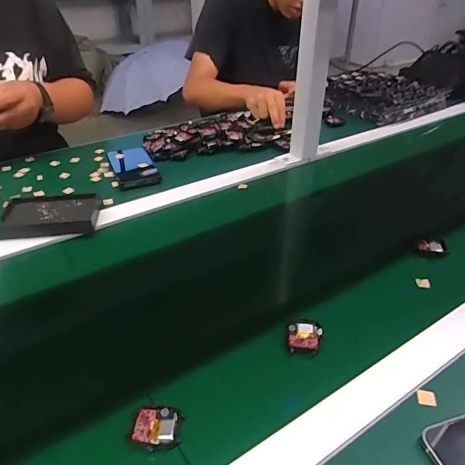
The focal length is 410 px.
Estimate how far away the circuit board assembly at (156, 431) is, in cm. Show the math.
Opposite edges: (130, 431), (178, 431)
Actual size ≈ 4.2 cm
Size in pixels = 178 - 130 = 48 px
Distance from the camera = focal length × actual size / size in pixels = 410 × 4.2 / 48 = 35.9 cm
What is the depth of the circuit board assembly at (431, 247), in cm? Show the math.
Opposite edges: (415, 247), (446, 247)
Actual size ≈ 4.4 cm
Size in pixels = 446 - 415 = 31 px
Distance from the camera = focal length × actual size / size in pixels = 410 × 4.4 / 31 = 58.2 cm
